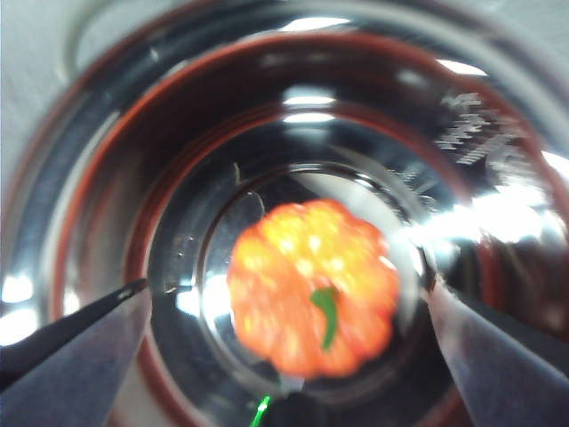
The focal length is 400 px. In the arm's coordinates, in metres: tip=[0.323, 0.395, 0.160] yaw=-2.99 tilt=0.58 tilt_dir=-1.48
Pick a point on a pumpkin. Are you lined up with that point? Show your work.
Pumpkin: at (311, 285)
Going straight down, the gripper lands at: (287, 290)
Error right in the picture ~ 0.010 m
Error up in the picture ~ 0.003 m
Picture right, in the arm's axes = (cos(yaw), sin(yaw)) = (cos(-2.99), sin(-2.99)) = (-0.989, -0.151)
Picture up, in the arm's axes = (-sin(yaw), cos(yaw)) = (0.151, -0.989)
Move = error right * picture right + error up * picture up = 0.010 * (-0.989, -0.151) + 0.003 * (0.151, -0.989) = (-0.009, -0.004) m
Target = tip + move = (0.323, 0.395) + (-0.009, -0.004) = (0.314, 0.391) m
Distance to move = sqrt((-0.009)**2 + (-0.004)**2) = 0.010 m
Lined up (within 0.02 m)? 0.010 < 0.02, so yes
